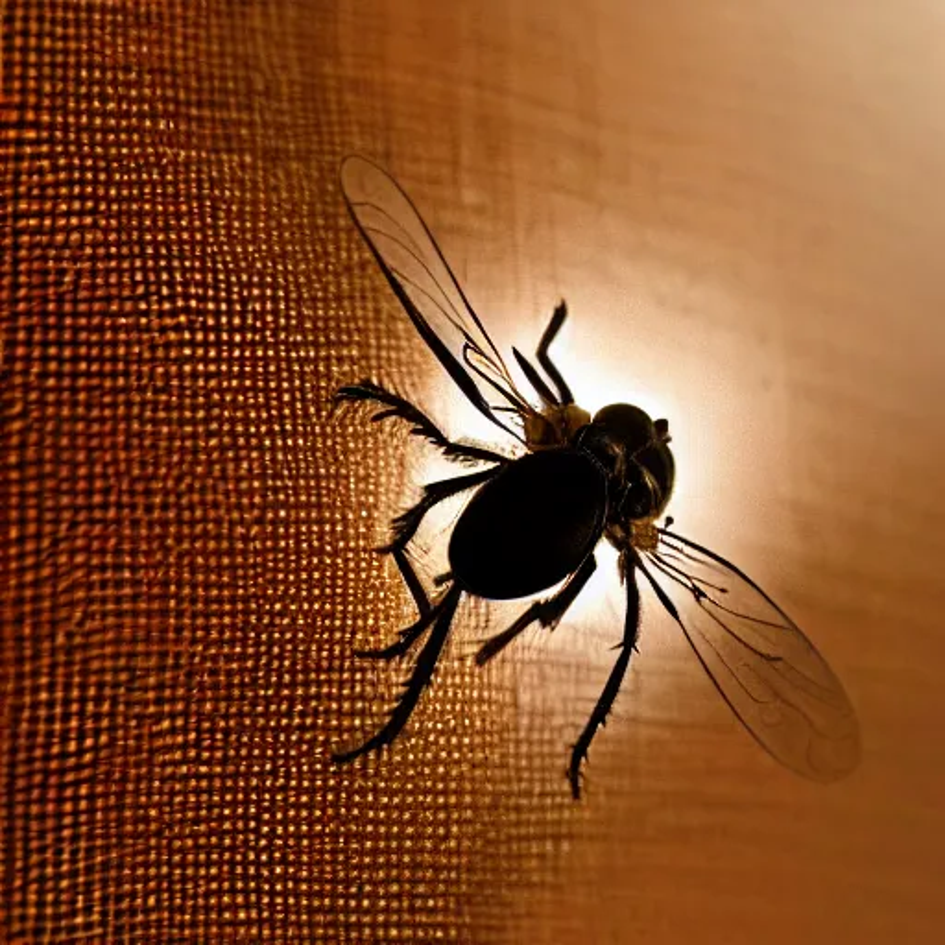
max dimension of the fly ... 1.4 centimetres
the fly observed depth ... 2.8 centimetres
